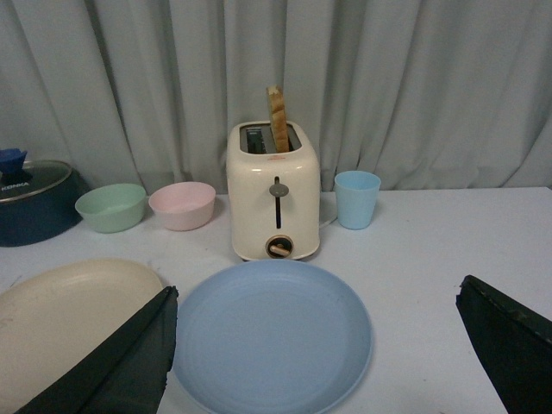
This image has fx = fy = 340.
Turning the picture 90 degrees anticlockwise into portrait, which half would hold the pink bowl located at <177, 216>, the top or bottom?
Bottom
A person stands in front of the camera, facing it. Which of their hands, left or right, is nearer to the pot located at <40, 191>?
Right
